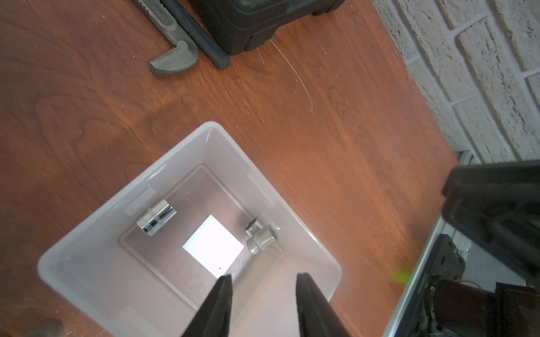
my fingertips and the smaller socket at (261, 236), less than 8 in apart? yes
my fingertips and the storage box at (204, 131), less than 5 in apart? yes
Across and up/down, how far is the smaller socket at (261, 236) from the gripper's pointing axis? 0.2 in to the left, 1.9 in down
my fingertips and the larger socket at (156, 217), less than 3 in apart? no
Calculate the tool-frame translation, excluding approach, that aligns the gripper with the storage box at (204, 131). 1.6 in to the left, 2.2 in up
